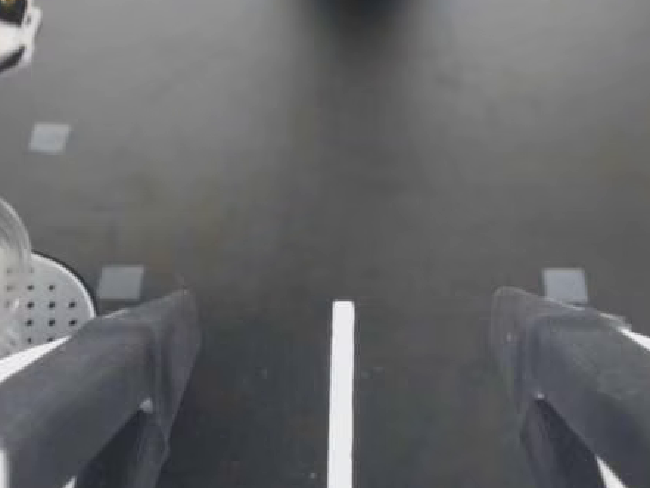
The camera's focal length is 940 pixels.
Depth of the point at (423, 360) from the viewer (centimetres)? roughly 42.6cm
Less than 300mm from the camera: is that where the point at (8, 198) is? nope
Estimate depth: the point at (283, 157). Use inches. roughly 19.6in
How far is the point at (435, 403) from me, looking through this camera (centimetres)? roughly 41.3cm
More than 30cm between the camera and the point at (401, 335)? yep
